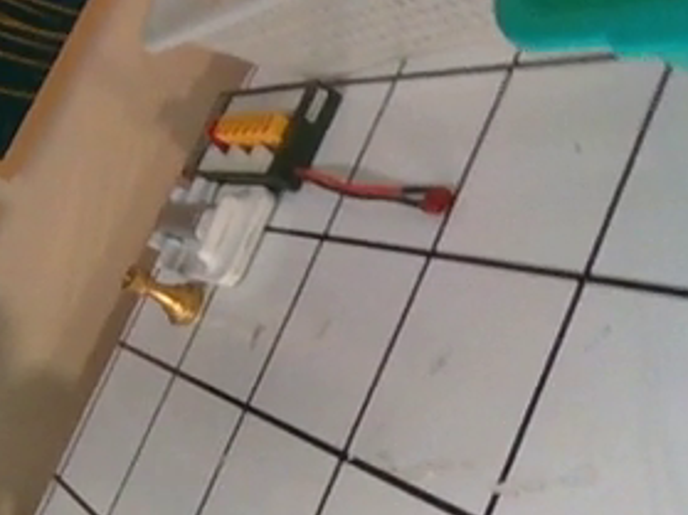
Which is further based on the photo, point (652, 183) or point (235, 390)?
point (235, 390)

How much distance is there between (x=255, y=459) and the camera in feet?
1.614

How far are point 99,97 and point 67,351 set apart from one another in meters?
0.194

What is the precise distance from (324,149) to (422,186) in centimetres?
12.8

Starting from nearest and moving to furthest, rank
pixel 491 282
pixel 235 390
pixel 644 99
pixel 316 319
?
pixel 644 99 < pixel 491 282 < pixel 316 319 < pixel 235 390

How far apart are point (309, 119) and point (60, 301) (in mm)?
280

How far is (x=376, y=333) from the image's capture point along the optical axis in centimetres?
45.8

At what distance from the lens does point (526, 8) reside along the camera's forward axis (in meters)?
0.282

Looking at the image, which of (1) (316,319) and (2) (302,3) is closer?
(2) (302,3)

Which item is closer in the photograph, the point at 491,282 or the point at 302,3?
the point at 491,282

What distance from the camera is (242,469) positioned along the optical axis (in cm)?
49.9

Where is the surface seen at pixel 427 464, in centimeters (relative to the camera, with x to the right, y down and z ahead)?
(3.4, 8.4, 39.0)

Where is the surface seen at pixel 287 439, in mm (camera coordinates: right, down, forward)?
(-27, 89, 478)

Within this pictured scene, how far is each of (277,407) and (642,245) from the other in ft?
0.726

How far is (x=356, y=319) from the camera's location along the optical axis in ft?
1.563

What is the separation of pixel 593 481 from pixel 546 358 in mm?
57

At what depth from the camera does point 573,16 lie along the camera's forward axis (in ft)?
0.856

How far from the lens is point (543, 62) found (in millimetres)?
446

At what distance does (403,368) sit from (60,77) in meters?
0.428

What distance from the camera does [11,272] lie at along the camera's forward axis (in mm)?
733

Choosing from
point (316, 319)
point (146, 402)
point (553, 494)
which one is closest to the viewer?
point (553, 494)

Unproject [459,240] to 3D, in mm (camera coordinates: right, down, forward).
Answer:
(53, -8, 439)

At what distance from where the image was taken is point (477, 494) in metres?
0.361
